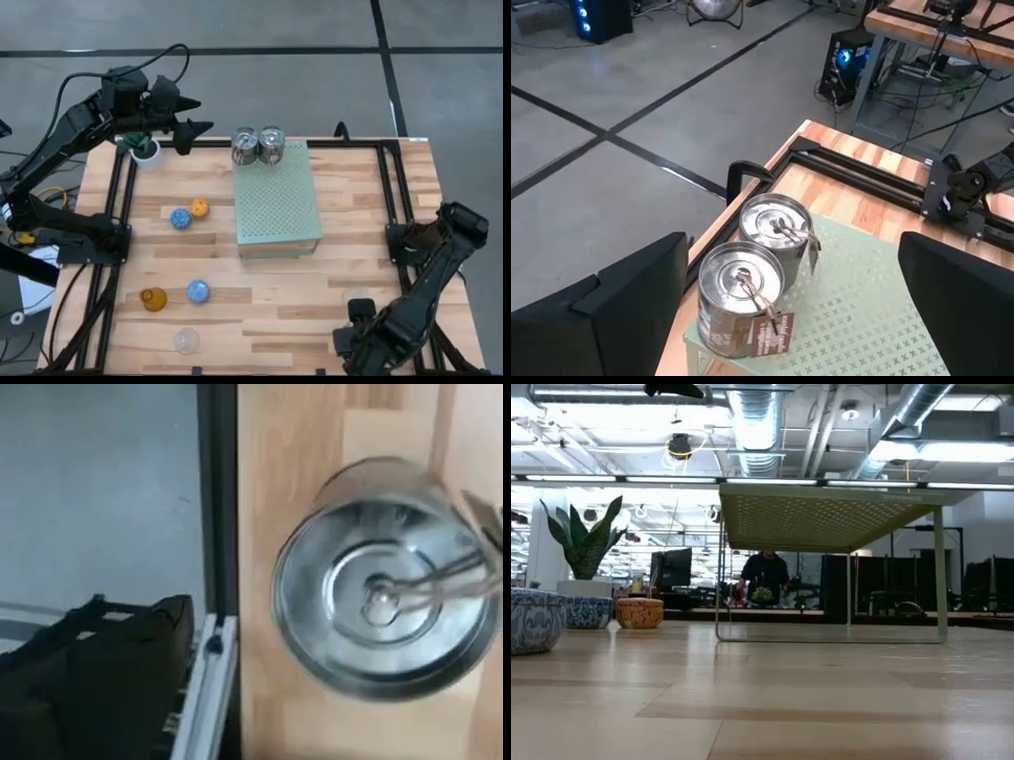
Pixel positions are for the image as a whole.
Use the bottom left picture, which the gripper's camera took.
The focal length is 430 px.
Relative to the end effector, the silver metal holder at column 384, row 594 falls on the right.
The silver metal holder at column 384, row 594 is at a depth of 134 millimeters.
